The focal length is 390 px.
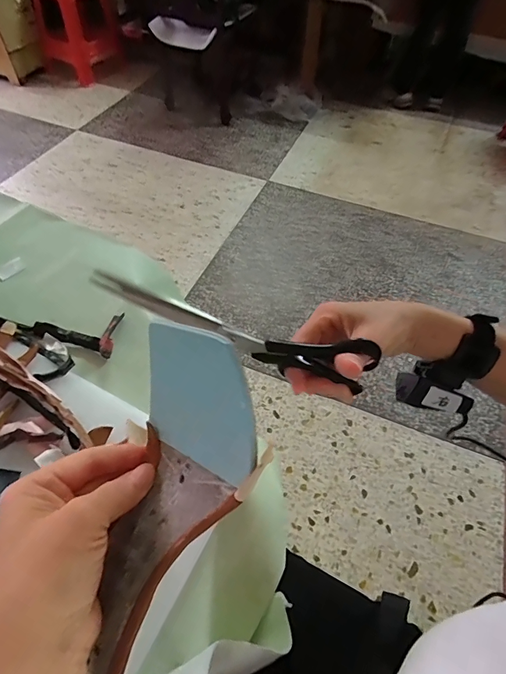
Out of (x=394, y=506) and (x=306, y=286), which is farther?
(x=306, y=286)

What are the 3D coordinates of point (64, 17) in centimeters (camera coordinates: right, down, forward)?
(-100.3, -170.7, 206.5)

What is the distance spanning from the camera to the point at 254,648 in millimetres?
315

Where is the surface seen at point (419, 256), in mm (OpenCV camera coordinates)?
(655, -318, 1528)

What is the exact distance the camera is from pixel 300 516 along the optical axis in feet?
3.14

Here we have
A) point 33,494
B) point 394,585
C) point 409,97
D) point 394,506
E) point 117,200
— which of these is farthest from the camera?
point 409,97

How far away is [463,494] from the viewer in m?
1.01

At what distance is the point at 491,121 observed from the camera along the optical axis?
2083 mm

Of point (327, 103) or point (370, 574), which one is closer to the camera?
point (370, 574)

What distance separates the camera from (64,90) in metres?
2.23

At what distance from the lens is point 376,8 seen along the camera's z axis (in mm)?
1934

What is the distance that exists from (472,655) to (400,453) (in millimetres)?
926

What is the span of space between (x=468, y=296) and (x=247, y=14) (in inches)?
64.41

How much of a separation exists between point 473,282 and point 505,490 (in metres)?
0.76

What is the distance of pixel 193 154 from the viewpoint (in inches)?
73.78

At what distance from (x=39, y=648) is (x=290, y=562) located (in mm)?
369

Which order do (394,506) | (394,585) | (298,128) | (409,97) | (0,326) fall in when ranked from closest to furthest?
1. (0,326)
2. (394,585)
3. (394,506)
4. (298,128)
5. (409,97)

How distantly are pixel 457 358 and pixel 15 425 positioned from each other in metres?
0.39

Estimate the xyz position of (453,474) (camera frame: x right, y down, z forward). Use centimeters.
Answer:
(53.7, 36.9, 103.5)

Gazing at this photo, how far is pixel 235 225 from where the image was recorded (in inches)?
62.80

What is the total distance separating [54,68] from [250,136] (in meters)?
1.26

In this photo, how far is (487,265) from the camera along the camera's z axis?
1.51m

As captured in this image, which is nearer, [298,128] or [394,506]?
[394,506]
